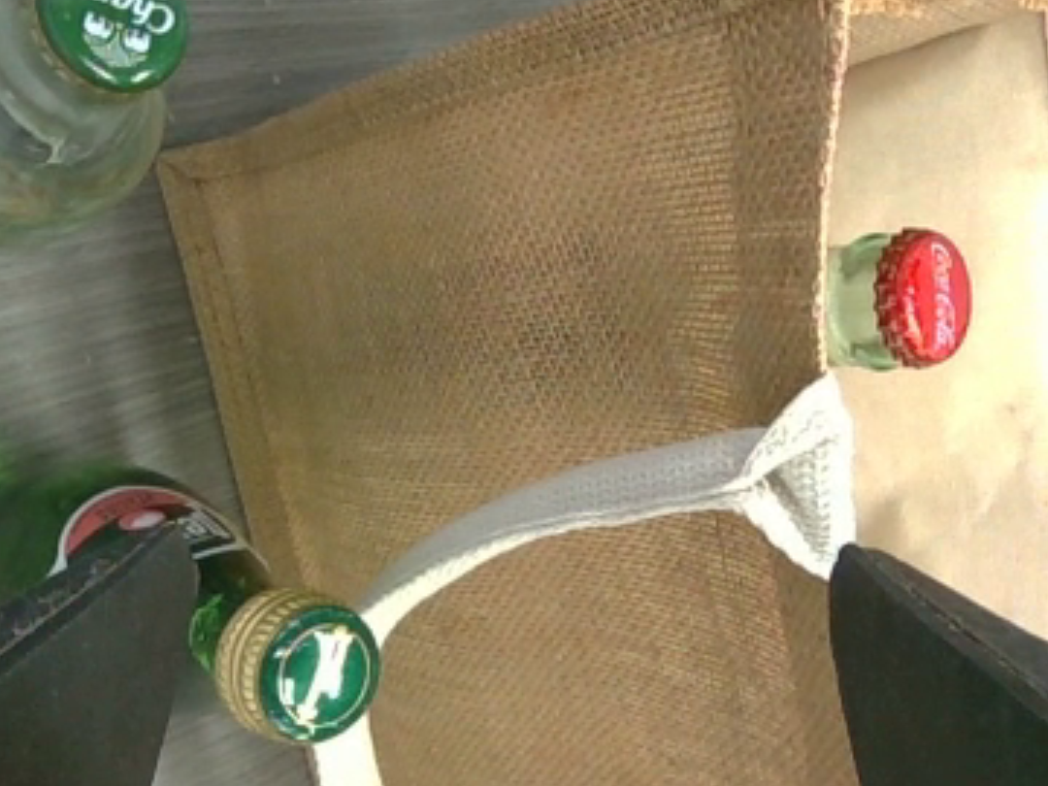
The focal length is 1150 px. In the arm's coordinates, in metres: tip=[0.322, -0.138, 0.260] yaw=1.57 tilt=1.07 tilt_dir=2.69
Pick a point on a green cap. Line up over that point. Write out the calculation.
Green cap: pixel (112, 13)
Going straight down, the gripper lands at: (110, 508)
Offset right in the image ≈ -0.026 m
Offset up in the image ≈ 0.089 m
Image right, in the arm's axes = (cos(yaw), sin(yaw)) = (cos(1.57), sin(1.57)) = (0.001, 1.000)
Image up, in the arm's axes = (-sin(yaw), cos(yaw)) = (-1.000, 0.001)
Move = offset right × image right + offset up × image up = -0.026 × (0.001, 1.000) + 0.089 × (-1.000, 0.001) = (-0.089, -0.026) m
Target = tip + move = (0.322, -0.138) + (-0.089, -0.026) = (0.233, -0.164) m
Distance to move = √((-0.089)² + (-0.026)²) = 0.093 m
Lined up to begin with (within 0.02 m)? 0.093 ≥ 0.02, so no
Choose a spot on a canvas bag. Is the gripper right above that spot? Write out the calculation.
Canvas bag: pixel (519, 260)
Going straight down, the gripper lands at: (110, 508)
Offset right in the image ≈ 0.075 m
Offset up in the image ≈ 0.059 m
Image right, in the arm's axes = (cos(yaw), sin(yaw)) = (cos(1.57), sin(1.57)) = (0.001, 1.000)
Image up, in the arm's axes = (-sin(yaw), cos(yaw)) = (-1.000, 0.001)
Move = offset right × image right + offset up × image up = 0.075 × (0.001, 1.000) + 0.059 × (-1.000, 0.001) = (-0.059, 0.075) m
Target = tip + move = (0.322, -0.138) + (-0.059, 0.075) = (0.263, -0.063) m
Distance to move = √((-0.059)² + 0.075²) = 0.095 m
Lined up (within 0.02 m)? 0.095 ≥ 0.02, so no
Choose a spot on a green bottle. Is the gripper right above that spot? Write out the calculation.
Green bottle: pixel (295, 665)
Going straight down, the gripper lands at: (110, 508)
Offset right in the image ≈ 0.004 m
Offset up in the image ≈ -0.024 m
Image right, in the arm's axes = (cos(yaw), sin(yaw)) = (cos(1.57), sin(1.57)) = (0.001, 1.000)
Image up, in the arm's axes = (-sin(yaw), cos(yaw)) = (-1.000, 0.001)
Move = offset right × image right + offset up × image up = 0.004 × (0.001, 1.000) + (-0.024) × (-1.000, 0.001) = (0.024, 0.004) m
Target = tip + move = (0.322, -0.138) + (0.024, 0.004) = (0.346, -0.134) m
Distance to move = √(0.024² + 0.004²) = 0.024 m
Lined up (within 0.02 m)? 0.024 ≥ 0.02, so no
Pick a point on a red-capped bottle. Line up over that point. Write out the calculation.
Red-capped bottle: pixel (895, 286)
Going straight down, the gripper lands at: (110, 508)
Offset right in the image ≈ 0.103 m
Offset up in the image ≈ 0.047 m
Image right, in the arm's axes = (cos(yaw), sin(yaw)) = (cos(1.57), sin(1.57)) = (0.001, 1.000)
Image up, in the arm's axes = (-sin(yaw), cos(yaw)) = (-1.000, 0.001)
Move = offset right × image right + offset up × image up = 0.103 × (0.001, 1.000) + 0.047 × (-1.000, 0.001) = (-0.047, 0.103) m
Target = tip + move = (0.322, -0.138) + (-0.047, 0.103) = (0.275, -0.035) m
Distance to move = √((-0.047)² + 0.103²) = 0.113 m
Lined up to begin with (within 0.02 m)? 0.113 ≥ 0.02, so no
